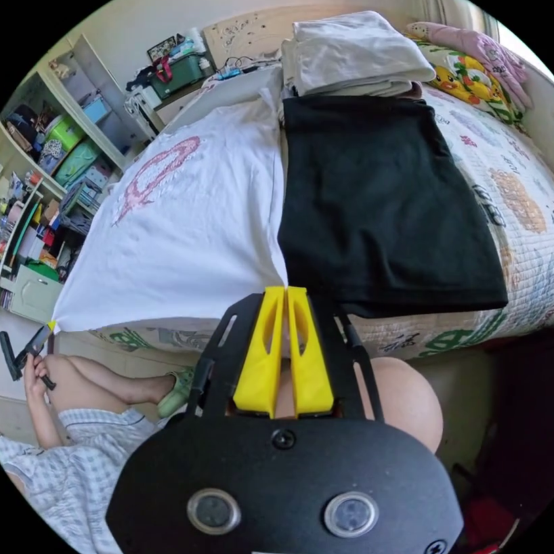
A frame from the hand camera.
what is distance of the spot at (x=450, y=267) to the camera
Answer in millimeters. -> ~315 mm
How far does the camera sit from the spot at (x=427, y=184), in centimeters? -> ~40.0 cm
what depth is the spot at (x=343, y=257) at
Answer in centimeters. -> ~36.6 cm
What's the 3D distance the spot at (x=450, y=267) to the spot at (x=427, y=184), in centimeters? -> ~25.7 cm
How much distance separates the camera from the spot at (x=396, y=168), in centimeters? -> ~43.5 cm
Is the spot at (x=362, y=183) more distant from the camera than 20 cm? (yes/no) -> Yes
